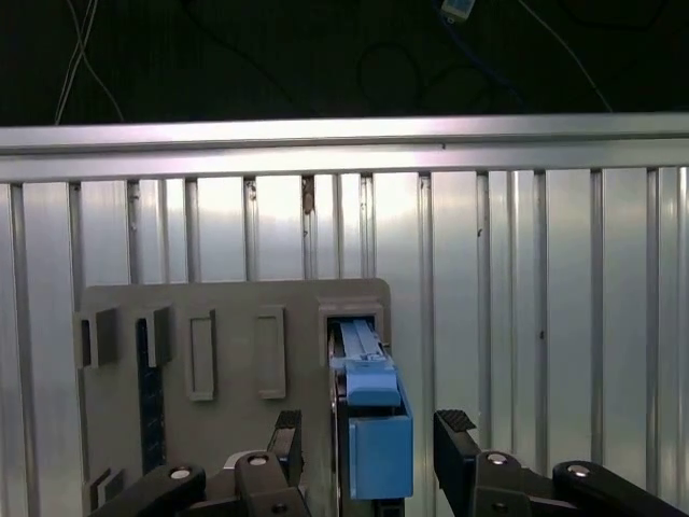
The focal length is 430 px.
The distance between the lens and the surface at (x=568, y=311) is 29 cm.
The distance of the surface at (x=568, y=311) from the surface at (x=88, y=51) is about 129 cm.
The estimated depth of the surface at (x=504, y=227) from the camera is 29 cm.
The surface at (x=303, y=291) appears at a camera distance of 28 cm.
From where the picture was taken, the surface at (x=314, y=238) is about 29 cm away.
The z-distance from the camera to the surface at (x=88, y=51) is 110 cm.
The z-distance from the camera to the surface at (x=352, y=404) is 13 cm.
